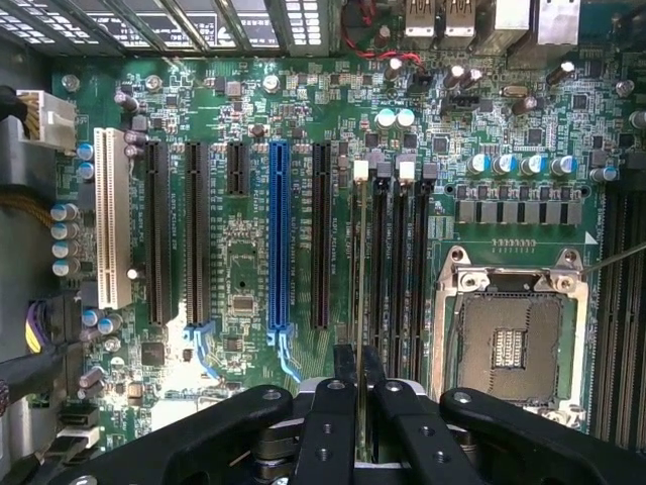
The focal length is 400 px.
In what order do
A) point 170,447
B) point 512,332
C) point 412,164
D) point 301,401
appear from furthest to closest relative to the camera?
point 512,332, point 412,164, point 301,401, point 170,447

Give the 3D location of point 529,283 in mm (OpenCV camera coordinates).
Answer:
(103, 18, 196)

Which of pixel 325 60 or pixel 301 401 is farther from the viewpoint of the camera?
pixel 325 60

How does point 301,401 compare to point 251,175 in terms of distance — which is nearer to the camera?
point 301,401

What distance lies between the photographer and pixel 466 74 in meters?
0.183

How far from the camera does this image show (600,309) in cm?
19.7

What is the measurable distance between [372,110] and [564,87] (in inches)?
3.65

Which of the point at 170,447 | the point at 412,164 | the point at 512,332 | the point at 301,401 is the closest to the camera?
the point at 170,447

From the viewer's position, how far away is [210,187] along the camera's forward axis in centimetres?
19.6

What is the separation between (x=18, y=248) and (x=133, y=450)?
0.499 ft

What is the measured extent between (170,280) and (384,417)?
0.447 feet

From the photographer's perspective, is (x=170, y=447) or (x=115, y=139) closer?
(x=170, y=447)

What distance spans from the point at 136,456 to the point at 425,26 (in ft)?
0.609

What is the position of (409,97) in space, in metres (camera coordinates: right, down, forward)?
(0.042, -0.072, 0.191)

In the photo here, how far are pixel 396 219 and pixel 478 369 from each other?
3.40 inches

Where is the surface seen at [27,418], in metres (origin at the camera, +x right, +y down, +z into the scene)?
(-0.147, 0.085, 0.196)

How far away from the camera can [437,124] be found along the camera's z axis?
0.191 meters

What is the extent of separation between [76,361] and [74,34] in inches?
6.01

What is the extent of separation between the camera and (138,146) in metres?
0.189

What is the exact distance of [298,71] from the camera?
191 mm

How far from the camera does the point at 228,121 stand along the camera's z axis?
0.634 ft

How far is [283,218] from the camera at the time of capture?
18.8cm

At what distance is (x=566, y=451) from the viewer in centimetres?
7.9
